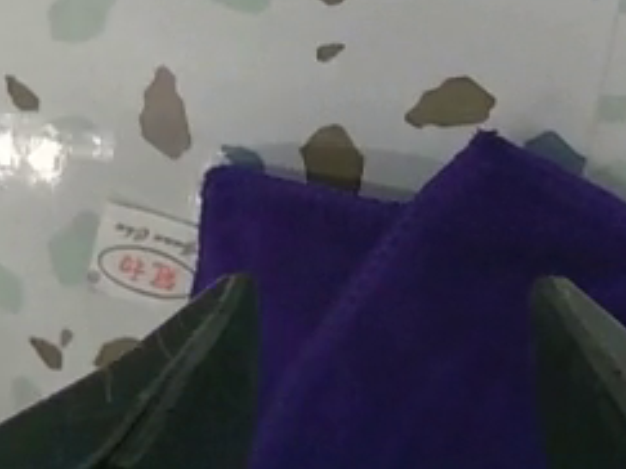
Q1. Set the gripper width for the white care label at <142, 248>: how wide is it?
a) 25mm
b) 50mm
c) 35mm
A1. a) 25mm

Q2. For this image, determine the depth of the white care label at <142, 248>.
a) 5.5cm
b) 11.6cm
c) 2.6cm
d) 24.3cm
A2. d) 24.3cm

